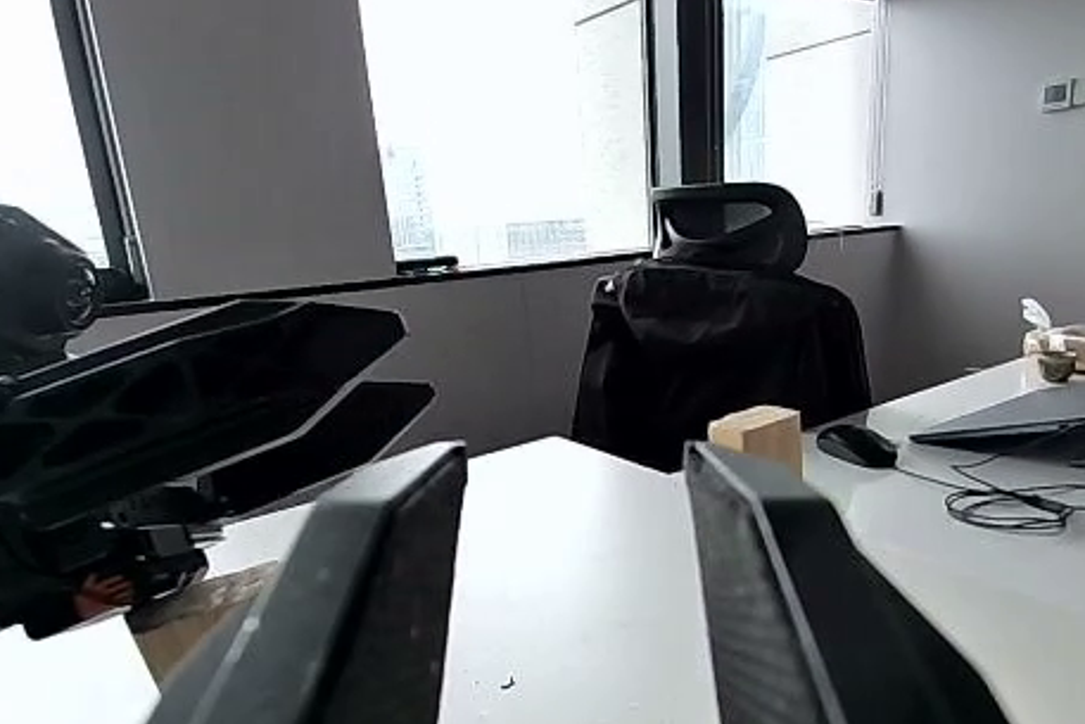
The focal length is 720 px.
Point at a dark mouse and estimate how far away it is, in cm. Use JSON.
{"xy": [848, 442], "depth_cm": 78.2}
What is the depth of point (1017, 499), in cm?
65.1
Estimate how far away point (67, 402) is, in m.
0.147
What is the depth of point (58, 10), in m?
1.210
